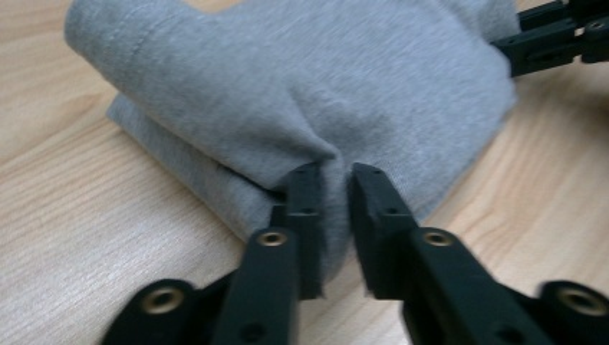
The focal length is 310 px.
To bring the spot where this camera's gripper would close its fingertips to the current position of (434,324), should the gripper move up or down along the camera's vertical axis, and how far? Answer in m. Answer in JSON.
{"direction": "down", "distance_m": 0.022}

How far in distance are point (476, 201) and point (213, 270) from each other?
0.132m

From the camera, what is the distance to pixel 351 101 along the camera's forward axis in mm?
114

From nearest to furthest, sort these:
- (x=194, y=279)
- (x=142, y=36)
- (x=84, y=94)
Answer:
(x=142, y=36)
(x=194, y=279)
(x=84, y=94)

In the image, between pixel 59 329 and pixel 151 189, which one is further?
pixel 151 189

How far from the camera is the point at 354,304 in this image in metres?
0.124

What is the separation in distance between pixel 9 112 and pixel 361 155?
0.151 meters

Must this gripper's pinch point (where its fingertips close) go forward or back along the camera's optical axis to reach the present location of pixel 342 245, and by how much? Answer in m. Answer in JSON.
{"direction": "back", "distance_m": 0.019}

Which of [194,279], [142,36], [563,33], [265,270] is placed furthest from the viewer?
[563,33]

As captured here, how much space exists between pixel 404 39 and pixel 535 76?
13.3 centimetres

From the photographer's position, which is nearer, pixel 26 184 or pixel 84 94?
pixel 26 184

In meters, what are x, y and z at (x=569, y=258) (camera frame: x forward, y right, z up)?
(0.154, 0.132, -0.042)

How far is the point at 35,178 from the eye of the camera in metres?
0.123

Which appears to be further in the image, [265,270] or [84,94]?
[84,94]

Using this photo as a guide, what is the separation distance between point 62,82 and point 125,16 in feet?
0.300

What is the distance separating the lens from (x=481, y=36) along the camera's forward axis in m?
0.193

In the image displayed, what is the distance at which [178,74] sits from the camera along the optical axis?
0.281 ft

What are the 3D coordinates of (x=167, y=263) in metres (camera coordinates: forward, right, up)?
(0.118, -0.052, -0.034)

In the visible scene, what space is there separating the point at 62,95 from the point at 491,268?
0.214 meters

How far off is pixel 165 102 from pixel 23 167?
0.276ft

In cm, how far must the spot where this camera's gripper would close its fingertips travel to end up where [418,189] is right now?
3.7

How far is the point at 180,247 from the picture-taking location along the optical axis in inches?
4.78

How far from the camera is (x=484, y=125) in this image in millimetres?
164

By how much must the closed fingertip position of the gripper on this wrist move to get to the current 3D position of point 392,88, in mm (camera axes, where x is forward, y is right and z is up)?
(21, 29, 44)

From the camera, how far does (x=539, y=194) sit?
17.1 cm

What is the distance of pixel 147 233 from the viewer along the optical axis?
0.122 meters

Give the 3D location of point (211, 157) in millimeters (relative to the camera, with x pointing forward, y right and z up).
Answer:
(95, -28, 5)
